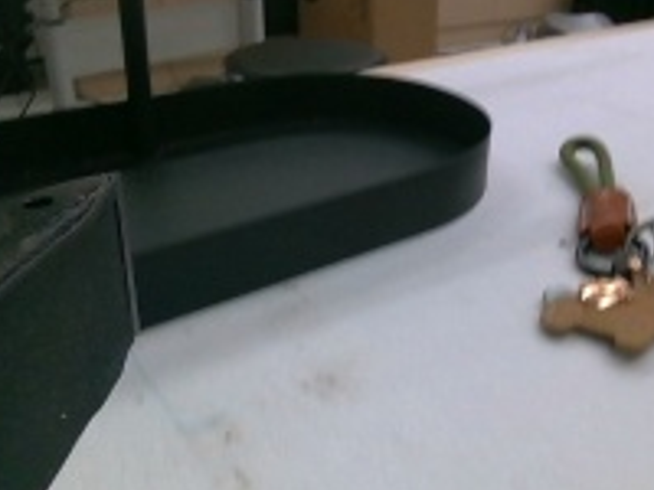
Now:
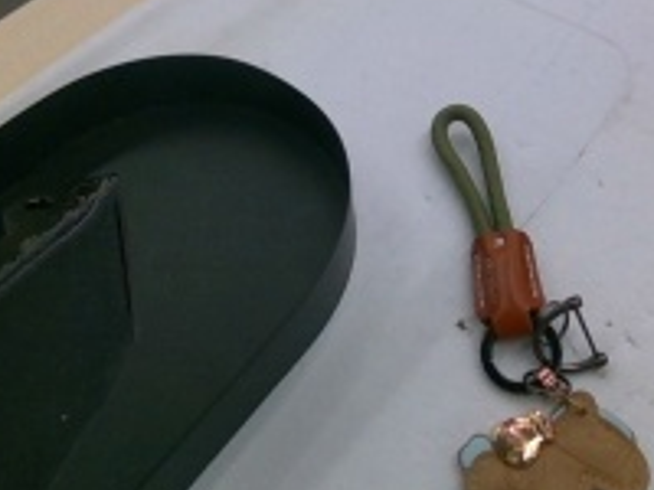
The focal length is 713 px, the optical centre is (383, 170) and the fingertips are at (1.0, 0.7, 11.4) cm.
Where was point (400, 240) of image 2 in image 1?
[522, 199]
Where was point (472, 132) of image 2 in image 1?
[594, 153]
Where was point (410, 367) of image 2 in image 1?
[513, 254]
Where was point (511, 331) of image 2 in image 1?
[606, 242]
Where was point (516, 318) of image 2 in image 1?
[612, 232]
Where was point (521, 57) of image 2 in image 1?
[645, 140]
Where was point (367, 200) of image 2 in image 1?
[500, 179]
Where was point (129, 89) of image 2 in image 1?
[314, 97]
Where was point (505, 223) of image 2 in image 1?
[611, 186]
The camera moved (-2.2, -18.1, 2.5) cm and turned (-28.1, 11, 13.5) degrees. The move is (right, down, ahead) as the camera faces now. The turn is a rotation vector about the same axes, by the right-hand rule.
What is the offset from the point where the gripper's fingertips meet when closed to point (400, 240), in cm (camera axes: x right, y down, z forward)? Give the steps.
Same point in image 1: (522, 199)
Lens distortion: small
Corrected for the turn = (522, 199) rotated by (28.1, -11, -13.5) degrees = (348, -190)
Parallax in y = -190 - 240 = -430 px
Pixels from centre = -190 - 170 = -360 px
Depth = (focal length × move down - pixels from centre × move ahead) / parallax = (713 × (-18.1) - (-360) × 2.5) / (-430) = (-12905.3 - (-900)) / (-430) = -12005.3 / (-430) = 27.9 cm
Right of the camera = (x - centre x) × depth / focal length = (400 - 383) × 27.9 / 713 = 0.7 cm
Down from the camera = (y - centre y) × depth / focal length = (240 - 170) × 27.9 / 713 = 2.7 cm
Offset = (right, down, depth) - fingertips = (0.7, 2.7, 27.9) - (1.0, 0.7, 11.4) = (-0.3, 2.0, 16.5) cm
Between the fingers? no
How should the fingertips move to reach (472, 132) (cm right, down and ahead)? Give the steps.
Same point in image 1: (594, 153)
Lens distortion: small
Corrected for the turn = (594, 153) rotated by (28.1, -11, -13.5) degrees = (416, -264)
Parallax in y = -264 - 132 = -396 px
Pixels from centre = -264 - 170 = -434 px
Depth = (focal length × move down - pixels from centre × move ahead) / parallax = (713 × (-18.1) - (-434) × 2.5) / (-396) = (-12905.3 - (-1085)) / (-396) = -11820.3 / (-396) = 29.8 cm
Right of the camera = (x - centre x) × depth / focal length = (472 - 383) × 29.8 / 713 = 3.7 cm
Down from the camera = (y - centre y) × depth / focal length = (132 - 170) × 29.8 / 713 = -1.6 cm
Offset = (right, down, depth) - fingertips = (3.7, -1.6, 29.8) - (1.0, 0.7, 11.4) = (2.7, -2.3, 18.4) cm
Between the fingers? no
